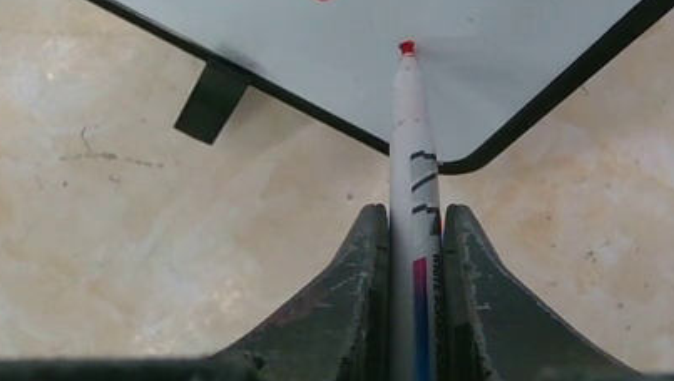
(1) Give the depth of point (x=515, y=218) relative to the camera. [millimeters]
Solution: Roughly 260 mm.
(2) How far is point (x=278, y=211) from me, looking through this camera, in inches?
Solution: Roughly 10.1 in.
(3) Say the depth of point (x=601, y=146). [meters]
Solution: Roughly 0.253 m.
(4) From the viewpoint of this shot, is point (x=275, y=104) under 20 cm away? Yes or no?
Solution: No.
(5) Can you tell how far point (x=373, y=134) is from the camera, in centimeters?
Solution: Roughly 21.8 cm.
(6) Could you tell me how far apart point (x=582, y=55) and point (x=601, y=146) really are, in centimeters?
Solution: Roughly 10.3 cm.
